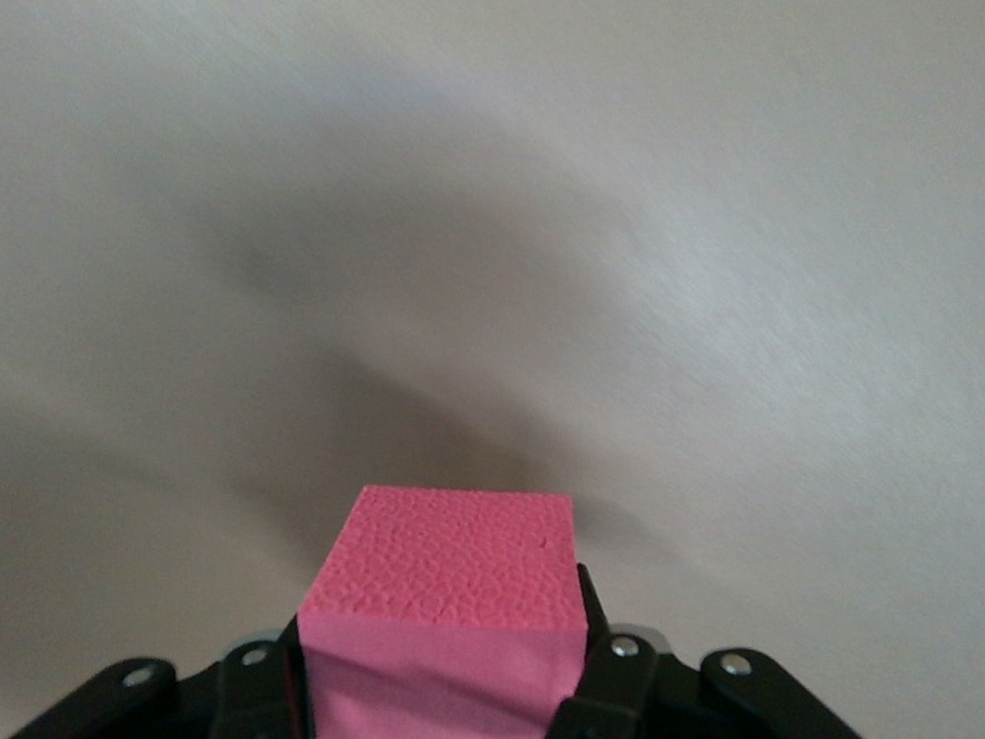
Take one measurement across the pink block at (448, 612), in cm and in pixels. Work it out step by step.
Actual size ≈ 5.8 cm
Edge pixels: (299, 612), (584, 612)
Apparent size = 584 − 299 = 285 px
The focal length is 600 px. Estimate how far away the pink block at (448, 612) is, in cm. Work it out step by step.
Depth = focal length × actual size ÷ apparent size = 600 × 5.8 ÷ 285 = 12.2 cm
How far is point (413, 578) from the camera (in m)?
0.131
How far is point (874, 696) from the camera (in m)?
0.198
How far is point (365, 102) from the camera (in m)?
0.172
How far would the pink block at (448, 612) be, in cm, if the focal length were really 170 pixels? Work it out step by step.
Depth = focal length × actual size ÷ apparent size = 170 × 5.8 ÷ 285 = 3.5 cm
